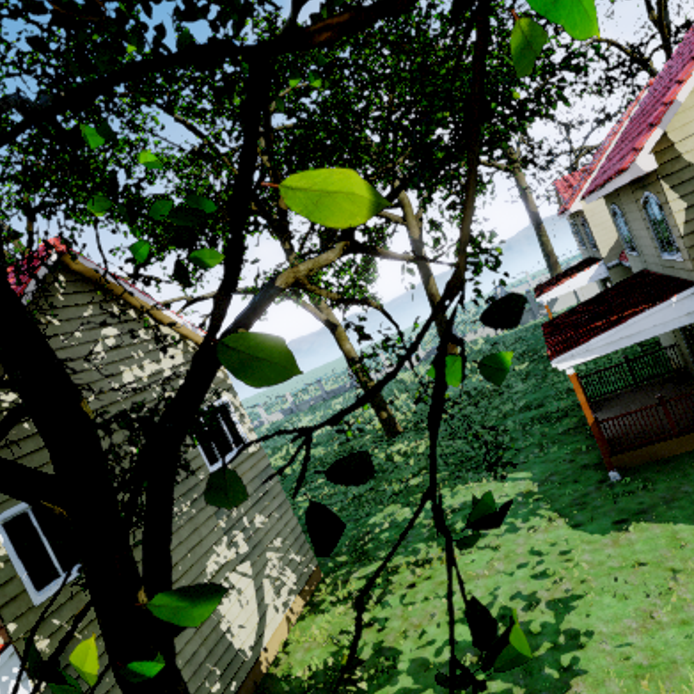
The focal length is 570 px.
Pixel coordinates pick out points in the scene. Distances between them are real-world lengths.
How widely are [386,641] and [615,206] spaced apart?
14.4 m

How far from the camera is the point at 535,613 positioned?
967 centimetres

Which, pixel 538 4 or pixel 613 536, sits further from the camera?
pixel 613 536

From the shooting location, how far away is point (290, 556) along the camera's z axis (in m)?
13.8

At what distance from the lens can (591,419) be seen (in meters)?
13.2

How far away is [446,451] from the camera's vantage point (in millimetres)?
21000

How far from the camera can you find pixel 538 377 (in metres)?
26.0

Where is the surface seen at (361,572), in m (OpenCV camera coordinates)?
(0.34, 5.77, 14.08)

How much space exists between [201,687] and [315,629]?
303cm

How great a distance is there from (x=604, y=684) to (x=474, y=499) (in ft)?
24.6

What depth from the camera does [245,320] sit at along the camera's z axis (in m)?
5.08

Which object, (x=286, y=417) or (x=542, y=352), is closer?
(x=542, y=352)

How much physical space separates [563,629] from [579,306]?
36.9ft

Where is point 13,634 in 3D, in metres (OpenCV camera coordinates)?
(-4.52, 3.90, 7.17)

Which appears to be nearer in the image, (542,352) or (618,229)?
(618,229)

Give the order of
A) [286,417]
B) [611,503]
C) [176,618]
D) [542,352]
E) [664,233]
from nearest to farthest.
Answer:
1. [176,618]
2. [611,503]
3. [664,233]
4. [542,352]
5. [286,417]

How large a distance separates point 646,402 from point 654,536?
6639 mm

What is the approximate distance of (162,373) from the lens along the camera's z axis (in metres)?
12.2

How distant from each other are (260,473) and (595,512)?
25.5 ft

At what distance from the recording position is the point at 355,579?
1381cm

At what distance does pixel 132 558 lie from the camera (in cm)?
380

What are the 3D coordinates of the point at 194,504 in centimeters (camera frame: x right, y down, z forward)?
(-319, 331, 1144)

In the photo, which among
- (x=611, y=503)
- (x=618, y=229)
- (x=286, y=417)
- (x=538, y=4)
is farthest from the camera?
(x=286, y=417)
